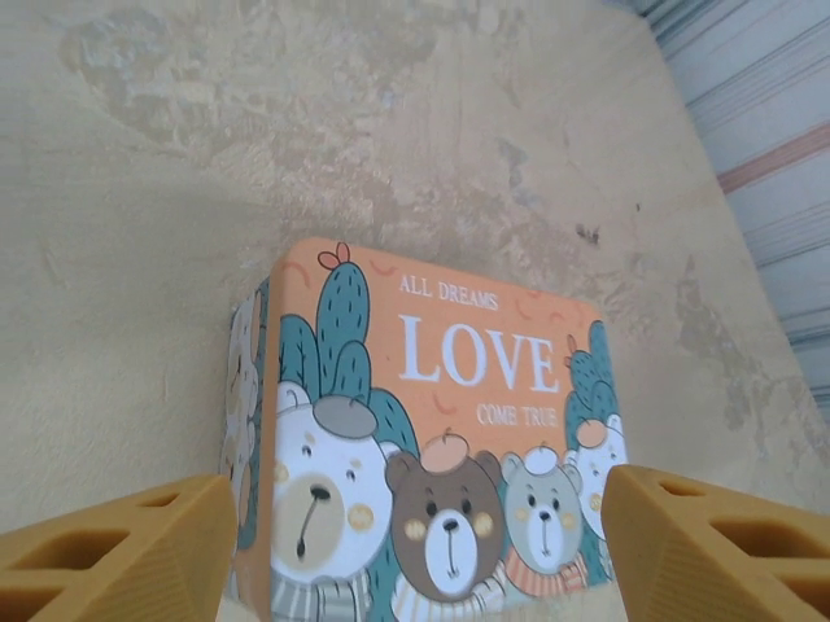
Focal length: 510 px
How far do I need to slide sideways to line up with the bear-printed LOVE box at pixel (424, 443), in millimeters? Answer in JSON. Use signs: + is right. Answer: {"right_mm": 4}
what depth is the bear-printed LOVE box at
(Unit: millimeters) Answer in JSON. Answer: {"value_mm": 180}
